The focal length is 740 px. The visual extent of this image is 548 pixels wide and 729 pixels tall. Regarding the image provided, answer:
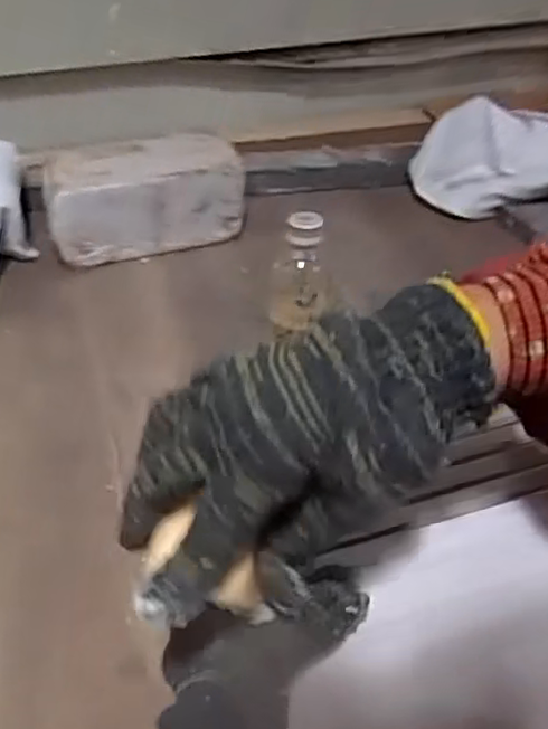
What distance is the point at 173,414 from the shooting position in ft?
0.998

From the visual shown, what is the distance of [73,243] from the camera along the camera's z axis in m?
0.901

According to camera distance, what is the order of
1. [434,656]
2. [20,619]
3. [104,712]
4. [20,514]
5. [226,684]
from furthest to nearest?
1. [20,514]
2. [20,619]
3. [104,712]
4. [434,656]
5. [226,684]

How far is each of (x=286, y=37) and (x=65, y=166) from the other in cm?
54.8

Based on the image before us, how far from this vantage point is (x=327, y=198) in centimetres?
108.3

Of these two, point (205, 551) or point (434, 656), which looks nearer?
point (205, 551)

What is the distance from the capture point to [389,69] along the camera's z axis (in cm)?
128.2

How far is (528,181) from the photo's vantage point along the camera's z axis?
0.990 metres

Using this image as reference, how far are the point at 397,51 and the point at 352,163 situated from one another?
0.306m

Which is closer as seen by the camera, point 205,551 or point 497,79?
point 205,551

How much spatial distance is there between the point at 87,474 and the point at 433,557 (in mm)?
381

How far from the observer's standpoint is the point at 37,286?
0.870 m

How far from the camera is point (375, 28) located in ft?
4.077

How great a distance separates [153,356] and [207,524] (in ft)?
1.752

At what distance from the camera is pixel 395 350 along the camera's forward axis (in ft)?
0.898

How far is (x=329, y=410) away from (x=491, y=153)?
847mm

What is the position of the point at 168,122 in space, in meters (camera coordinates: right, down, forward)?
(-0.182, -0.398, 1.302)

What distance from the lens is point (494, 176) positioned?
1021mm

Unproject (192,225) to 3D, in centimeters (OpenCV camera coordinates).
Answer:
(-10.3, -16.7, 94.4)

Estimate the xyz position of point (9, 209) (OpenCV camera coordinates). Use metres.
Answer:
(-0.310, -0.177, 0.874)

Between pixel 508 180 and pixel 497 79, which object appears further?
pixel 497 79

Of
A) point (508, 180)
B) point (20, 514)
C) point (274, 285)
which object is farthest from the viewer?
point (508, 180)

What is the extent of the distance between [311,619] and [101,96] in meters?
1.068
